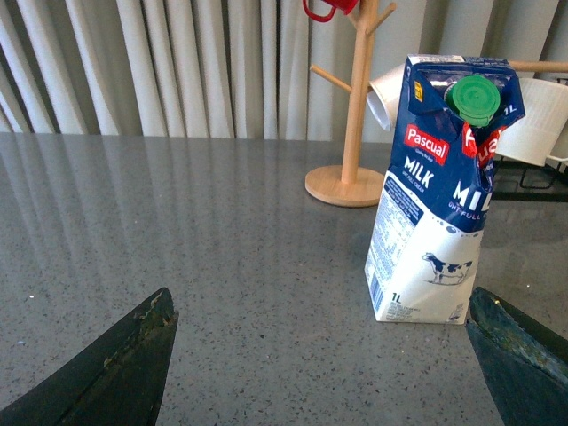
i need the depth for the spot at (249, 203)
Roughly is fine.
Approx. 487 millimeters.

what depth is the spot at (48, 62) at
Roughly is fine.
Approx. 663 millimeters.

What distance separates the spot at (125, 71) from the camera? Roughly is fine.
Approx. 694 millimeters.

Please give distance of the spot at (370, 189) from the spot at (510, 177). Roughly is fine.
Approx. 252 millimeters.

